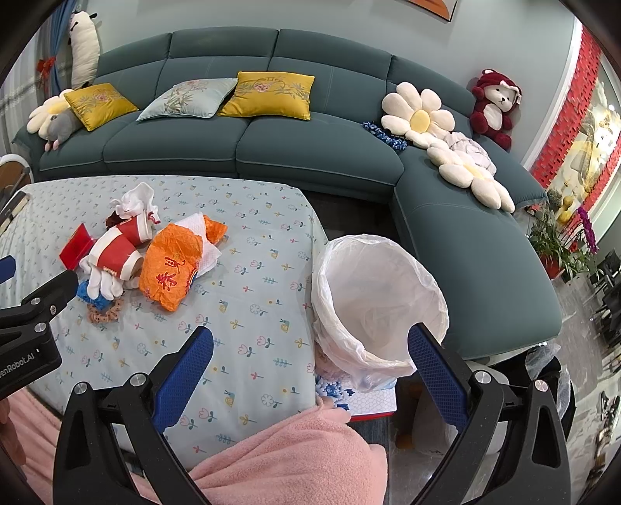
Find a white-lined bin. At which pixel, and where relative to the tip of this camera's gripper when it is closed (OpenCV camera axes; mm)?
[379,295], offset (155, 42, 414)

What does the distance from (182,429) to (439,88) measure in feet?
6.266

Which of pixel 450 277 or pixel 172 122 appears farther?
pixel 172 122

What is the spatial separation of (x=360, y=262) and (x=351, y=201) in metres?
0.913

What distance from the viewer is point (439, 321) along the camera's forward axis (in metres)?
0.387

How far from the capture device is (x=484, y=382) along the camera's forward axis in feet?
0.200

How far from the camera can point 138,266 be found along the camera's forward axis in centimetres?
32.1

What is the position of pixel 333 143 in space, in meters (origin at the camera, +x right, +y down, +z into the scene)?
(0.088, -0.480, 0.895)

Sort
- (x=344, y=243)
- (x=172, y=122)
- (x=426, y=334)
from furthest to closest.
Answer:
(x=172, y=122) > (x=344, y=243) > (x=426, y=334)

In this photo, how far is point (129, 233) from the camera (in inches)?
13.71

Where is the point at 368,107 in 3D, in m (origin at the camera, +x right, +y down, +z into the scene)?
(0.329, -0.895, 1.168)

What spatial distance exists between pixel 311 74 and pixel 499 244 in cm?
127.6

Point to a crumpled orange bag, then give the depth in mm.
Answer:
(171, 268), 321 mm

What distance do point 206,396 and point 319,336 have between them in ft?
0.612

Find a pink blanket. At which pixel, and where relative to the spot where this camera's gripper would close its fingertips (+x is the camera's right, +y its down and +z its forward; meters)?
(291,458), offset (-0.022, 0.166, 0.056)

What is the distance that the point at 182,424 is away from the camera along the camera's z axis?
22.2 cm

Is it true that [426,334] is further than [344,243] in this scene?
No

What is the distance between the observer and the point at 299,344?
33.0 cm

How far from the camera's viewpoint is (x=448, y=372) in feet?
0.237

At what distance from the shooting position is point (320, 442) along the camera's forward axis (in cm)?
20.9
